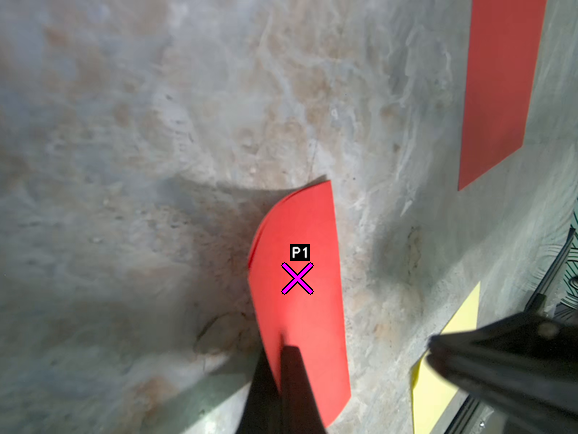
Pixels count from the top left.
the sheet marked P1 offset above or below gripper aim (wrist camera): 1.0 inches up
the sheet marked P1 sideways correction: 0.3 inches right
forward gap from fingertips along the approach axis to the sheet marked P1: 0.6 inches
